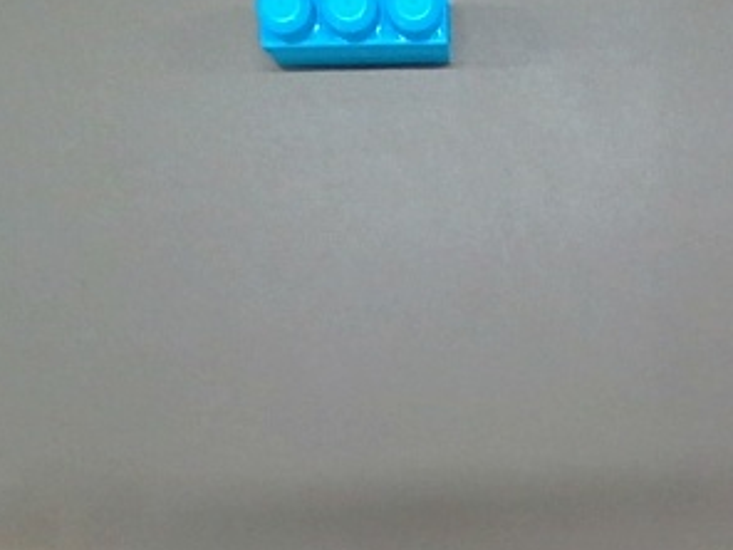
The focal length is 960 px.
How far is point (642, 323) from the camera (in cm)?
53.8
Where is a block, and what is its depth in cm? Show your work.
Position in the image: (347, 21)
Edges: (258, 22), (449, 19)
Size in pixels = sqrt((449 - 258)**2 + (22 - 19)**2) = 191 px
True size ~ 9.2 cm
Distance = focal length * true size / size in pixels = 960 * 9.2 / 191 = 46.2 cm
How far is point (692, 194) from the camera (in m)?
0.53
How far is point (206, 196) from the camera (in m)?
0.52
